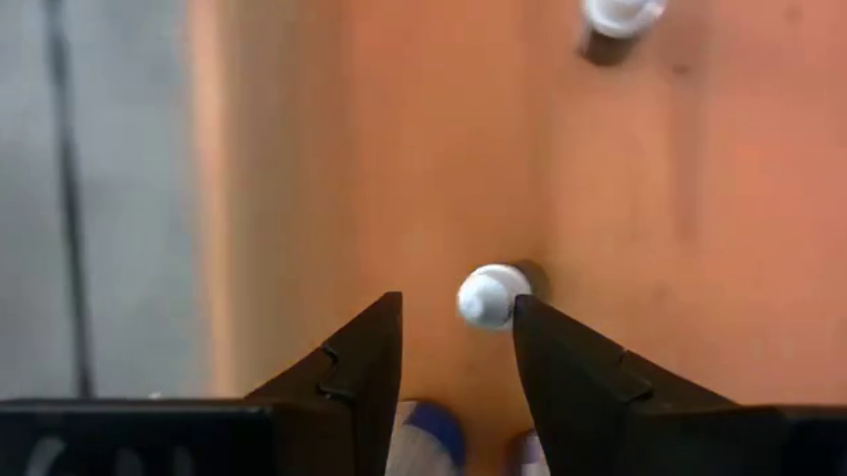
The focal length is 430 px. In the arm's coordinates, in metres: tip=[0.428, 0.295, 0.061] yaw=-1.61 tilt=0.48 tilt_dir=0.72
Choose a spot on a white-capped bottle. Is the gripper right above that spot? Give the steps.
White-capped bottle: pixel (492, 296)
Where the gripper would land: (478, 307)
Gap right in the image ~ 0.004 m
Gap up in the image ~ 0.003 m
Image right, in the arm's axes = (cos(yaw), sin(yaw)) = (cos(-1.61), sin(-1.61)) = (-0.039, -0.999)
Image up, in the arm's axes = (-sin(yaw), cos(yaw)) = (0.999, -0.039)
Move = gap right * image right + gap up * image up = 0.004 * (-0.039, -0.999) + 0.003 * (0.999, -0.039) = (0.003, -0.004) m
New position = tip + move = (0.428, 0.295) + (0.003, -0.004) = (0.431, 0.291) m
Distance to move = sqrt(0.003**2 + (-0.004)**2) = 0.005 m
Lined up (within 0.02 m)? 0.005 < 0.02, so yes
